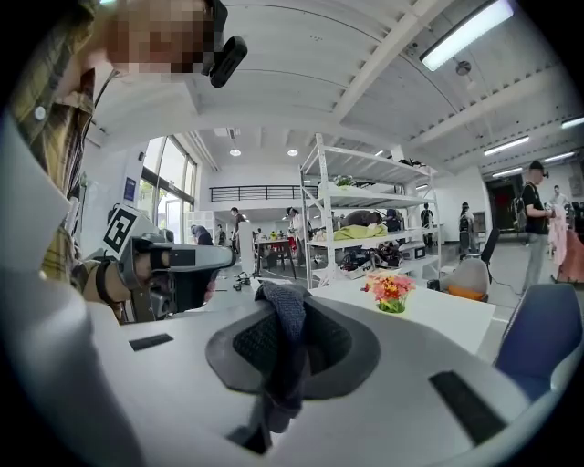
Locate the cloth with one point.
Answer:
(284, 342)

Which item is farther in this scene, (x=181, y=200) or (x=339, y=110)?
(x=181, y=200)

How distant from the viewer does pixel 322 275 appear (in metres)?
1.38

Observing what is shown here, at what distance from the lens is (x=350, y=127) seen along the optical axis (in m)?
1.79

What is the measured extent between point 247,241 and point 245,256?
0.32 metres

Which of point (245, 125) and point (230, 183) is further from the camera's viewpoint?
point (230, 183)

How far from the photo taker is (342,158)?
128.5 cm

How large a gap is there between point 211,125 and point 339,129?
1851 millimetres

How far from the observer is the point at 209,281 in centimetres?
17.6

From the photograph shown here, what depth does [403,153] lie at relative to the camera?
6.840 feet

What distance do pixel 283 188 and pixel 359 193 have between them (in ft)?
21.40

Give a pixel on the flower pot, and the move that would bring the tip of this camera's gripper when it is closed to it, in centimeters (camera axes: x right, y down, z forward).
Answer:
(391,295), offset (30.3, 15.6, 24.8)

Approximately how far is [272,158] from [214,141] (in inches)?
119.97

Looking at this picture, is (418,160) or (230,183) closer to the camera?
(418,160)

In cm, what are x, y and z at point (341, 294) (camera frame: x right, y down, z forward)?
(26.2, 38.5, 73.6)

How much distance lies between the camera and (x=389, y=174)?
1.70 meters

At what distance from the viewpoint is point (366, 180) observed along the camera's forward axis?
1891 millimetres

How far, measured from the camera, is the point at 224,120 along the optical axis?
4.580 feet

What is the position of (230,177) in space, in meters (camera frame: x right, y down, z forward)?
(-3.531, -2.710, 6.650)
